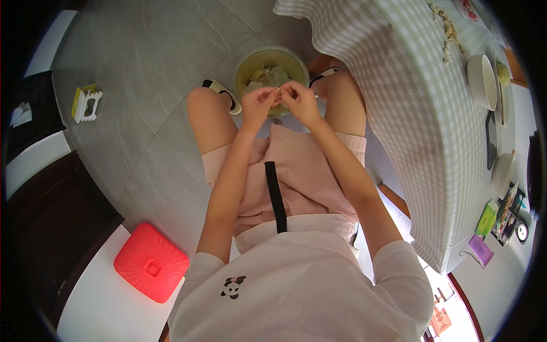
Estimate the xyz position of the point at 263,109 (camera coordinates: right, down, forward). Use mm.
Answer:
(-20, -140, 358)

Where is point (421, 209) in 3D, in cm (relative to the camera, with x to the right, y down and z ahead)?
(46.8, 10.9, 40.0)

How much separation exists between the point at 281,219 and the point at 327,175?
0.145 meters

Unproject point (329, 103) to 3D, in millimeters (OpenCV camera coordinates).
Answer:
(146, -187, 415)

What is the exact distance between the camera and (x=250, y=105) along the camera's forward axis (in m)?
0.348

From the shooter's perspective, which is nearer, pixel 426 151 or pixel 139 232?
pixel 426 151

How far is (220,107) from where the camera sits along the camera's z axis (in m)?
0.401

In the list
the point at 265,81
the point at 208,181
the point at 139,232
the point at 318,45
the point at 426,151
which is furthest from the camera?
the point at 139,232

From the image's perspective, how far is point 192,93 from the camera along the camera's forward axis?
360 millimetres

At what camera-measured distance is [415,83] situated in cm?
16.3

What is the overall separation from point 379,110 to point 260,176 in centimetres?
30.9

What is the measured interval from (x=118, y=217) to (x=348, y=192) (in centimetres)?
167.9

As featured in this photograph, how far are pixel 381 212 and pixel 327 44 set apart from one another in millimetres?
353

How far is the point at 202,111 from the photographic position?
0.357m

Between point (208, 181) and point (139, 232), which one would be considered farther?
point (139, 232)

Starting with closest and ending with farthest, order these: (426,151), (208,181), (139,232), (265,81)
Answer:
1. (426,151)
2. (208,181)
3. (265,81)
4. (139,232)

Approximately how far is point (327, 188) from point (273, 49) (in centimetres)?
49.0

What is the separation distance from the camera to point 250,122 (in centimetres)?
35.5

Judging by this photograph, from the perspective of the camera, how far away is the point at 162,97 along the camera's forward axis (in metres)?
0.763

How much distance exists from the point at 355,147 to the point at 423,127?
0.583ft

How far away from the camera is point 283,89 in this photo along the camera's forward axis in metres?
0.358

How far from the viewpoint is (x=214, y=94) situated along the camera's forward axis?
1.365ft
